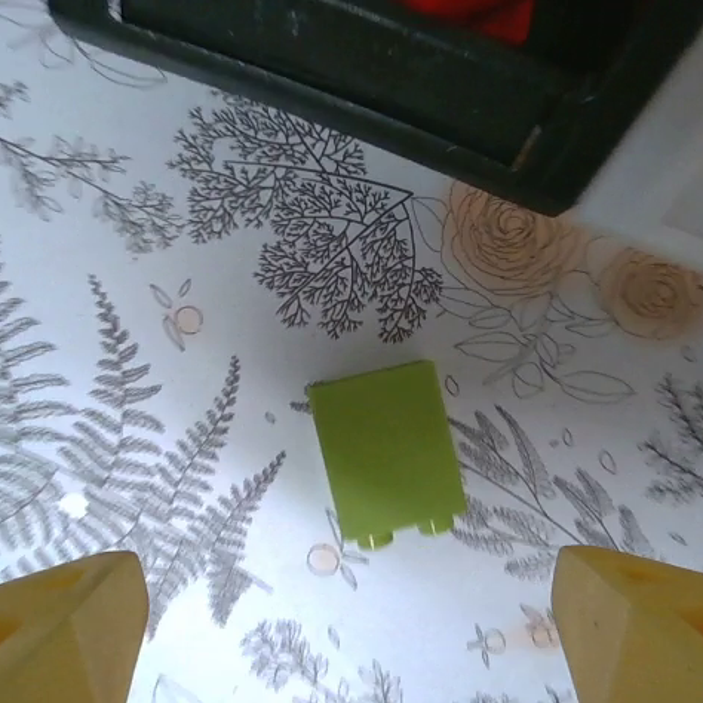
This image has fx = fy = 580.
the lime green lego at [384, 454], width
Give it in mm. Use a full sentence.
The breadth of the lime green lego at [384, 454] is about 31 millimeters.

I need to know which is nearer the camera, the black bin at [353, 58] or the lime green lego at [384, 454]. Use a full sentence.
Of the lime green lego at [384, 454] and the black bin at [353, 58], the one nearer the lens is the black bin.

